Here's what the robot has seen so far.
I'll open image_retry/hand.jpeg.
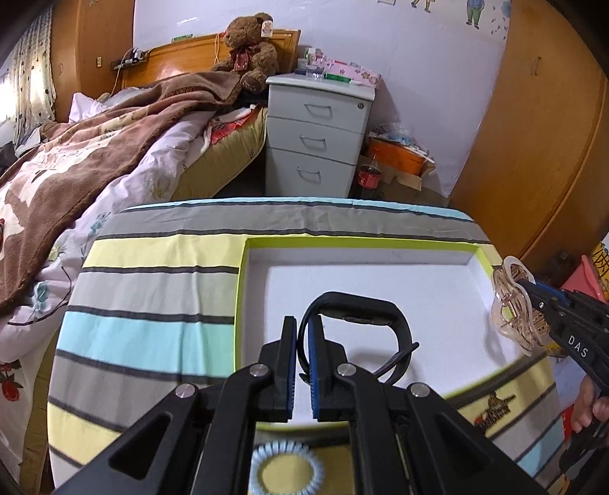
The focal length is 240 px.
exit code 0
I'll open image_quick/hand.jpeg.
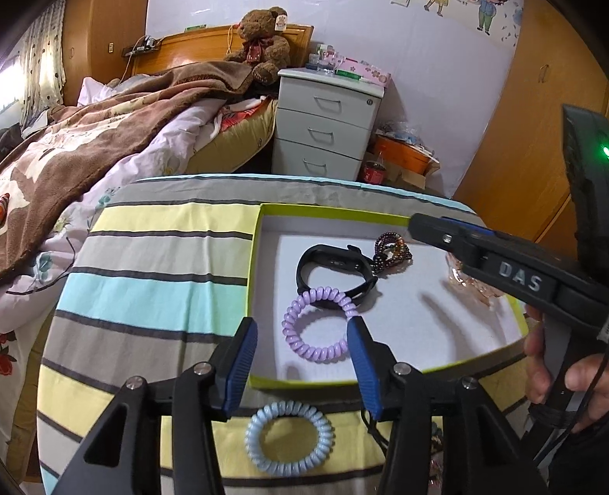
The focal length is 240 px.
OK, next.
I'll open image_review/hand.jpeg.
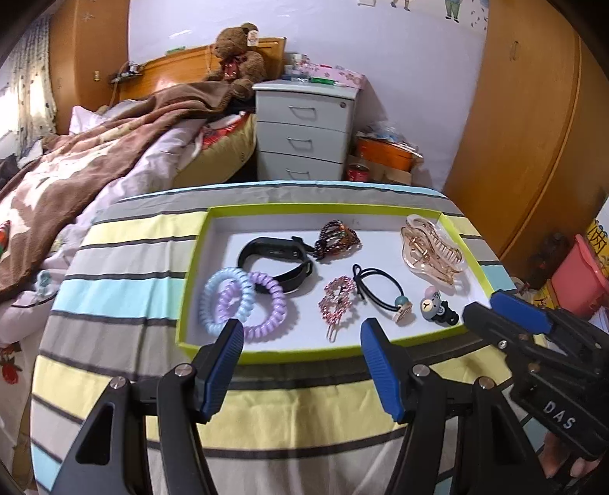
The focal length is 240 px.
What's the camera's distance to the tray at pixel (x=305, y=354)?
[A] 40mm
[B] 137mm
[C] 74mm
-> [B]
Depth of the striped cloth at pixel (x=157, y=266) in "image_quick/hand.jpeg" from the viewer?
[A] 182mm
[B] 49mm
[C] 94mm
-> [A]
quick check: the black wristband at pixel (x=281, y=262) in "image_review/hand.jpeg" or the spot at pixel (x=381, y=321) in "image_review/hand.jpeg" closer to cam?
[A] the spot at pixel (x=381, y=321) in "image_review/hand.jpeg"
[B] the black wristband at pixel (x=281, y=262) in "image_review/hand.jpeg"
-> [A]
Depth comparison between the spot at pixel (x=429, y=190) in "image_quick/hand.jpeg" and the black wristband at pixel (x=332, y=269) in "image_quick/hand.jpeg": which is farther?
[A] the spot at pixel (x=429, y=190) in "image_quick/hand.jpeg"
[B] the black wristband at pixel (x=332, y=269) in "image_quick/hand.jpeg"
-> [A]
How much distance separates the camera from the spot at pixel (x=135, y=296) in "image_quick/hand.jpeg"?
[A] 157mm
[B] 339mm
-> [A]
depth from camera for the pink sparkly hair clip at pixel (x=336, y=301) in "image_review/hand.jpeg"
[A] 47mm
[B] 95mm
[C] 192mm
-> [C]
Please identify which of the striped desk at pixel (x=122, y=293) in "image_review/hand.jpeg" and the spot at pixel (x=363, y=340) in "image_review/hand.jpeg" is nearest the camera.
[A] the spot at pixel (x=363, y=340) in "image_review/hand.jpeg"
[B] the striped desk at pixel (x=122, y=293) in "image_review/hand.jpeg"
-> [A]
